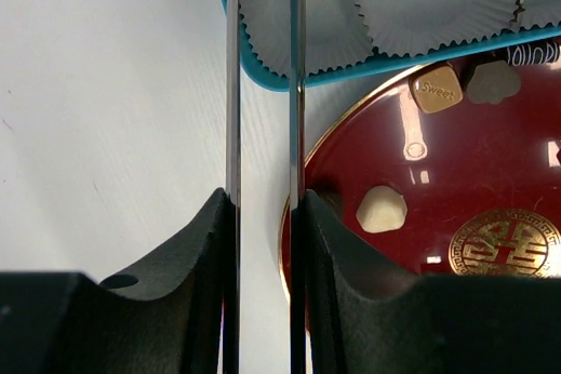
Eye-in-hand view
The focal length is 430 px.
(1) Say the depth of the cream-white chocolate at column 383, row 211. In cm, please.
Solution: ~27.3 cm.
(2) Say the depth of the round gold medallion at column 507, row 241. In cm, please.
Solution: ~28.1 cm.
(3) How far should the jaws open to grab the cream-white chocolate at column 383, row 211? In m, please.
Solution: ~0.030 m.
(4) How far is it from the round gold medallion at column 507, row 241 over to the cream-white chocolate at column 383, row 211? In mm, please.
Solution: ~89 mm.
